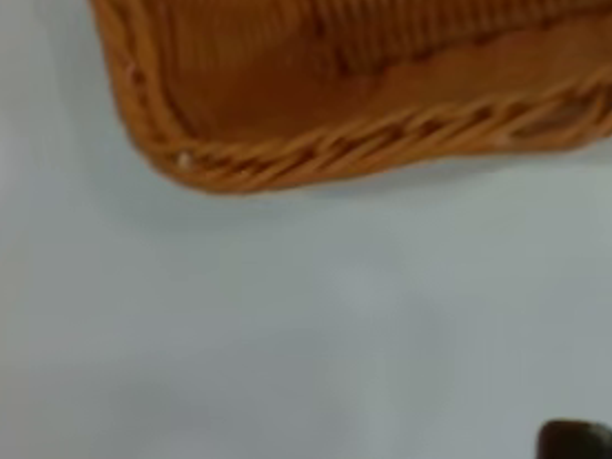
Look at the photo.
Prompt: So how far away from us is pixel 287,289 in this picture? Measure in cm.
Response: 45.9 cm

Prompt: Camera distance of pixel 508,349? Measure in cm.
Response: 43.5 cm

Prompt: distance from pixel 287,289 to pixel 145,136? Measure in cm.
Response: 10.3 cm

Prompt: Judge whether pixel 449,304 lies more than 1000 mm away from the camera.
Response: No

